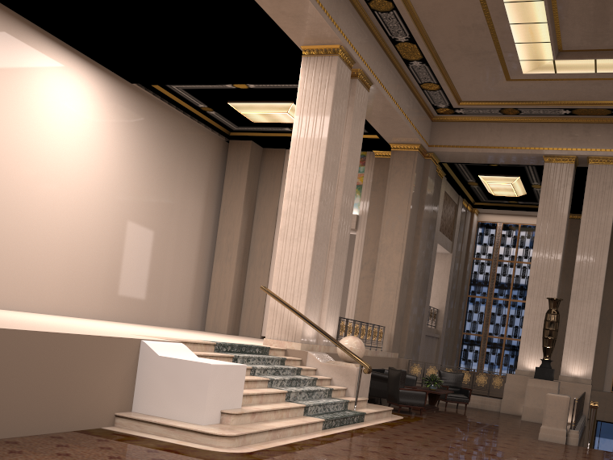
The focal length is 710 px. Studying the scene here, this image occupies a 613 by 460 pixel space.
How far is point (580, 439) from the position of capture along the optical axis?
12.5m

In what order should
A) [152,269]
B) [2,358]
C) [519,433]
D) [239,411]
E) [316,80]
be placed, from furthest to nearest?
[152,269] → [316,80] → [519,433] → [239,411] → [2,358]

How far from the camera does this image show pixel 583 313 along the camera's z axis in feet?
54.5

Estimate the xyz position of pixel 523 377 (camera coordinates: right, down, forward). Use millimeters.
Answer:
(5211, 3491, 16588)

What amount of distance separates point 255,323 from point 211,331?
124 centimetres

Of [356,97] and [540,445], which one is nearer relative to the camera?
[540,445]

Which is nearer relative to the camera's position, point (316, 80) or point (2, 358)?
point (2, 358)

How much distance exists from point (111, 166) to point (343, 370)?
24.9 feet

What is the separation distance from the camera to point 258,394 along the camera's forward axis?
8819 millimetres

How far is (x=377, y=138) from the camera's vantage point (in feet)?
61.2

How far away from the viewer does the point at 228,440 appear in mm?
7034

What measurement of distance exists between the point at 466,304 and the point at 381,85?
12.2 meters

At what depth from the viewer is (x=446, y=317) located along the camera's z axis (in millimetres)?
23018

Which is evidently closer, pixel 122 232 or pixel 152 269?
pixel 122 232

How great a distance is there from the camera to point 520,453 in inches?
373

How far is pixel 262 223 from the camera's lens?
20.4m

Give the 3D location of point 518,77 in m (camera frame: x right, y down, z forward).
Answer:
(4.55, -3.22, 15.83)

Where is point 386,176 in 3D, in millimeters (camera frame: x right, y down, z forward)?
(2131, -1395, 19238)

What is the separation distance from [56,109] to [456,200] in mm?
12921

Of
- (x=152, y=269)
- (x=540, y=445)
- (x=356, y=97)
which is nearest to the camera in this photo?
(x=540, y=445)

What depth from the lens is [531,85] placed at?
53.0 ft

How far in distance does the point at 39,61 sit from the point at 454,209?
43.7ft

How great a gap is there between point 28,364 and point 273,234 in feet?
45.9
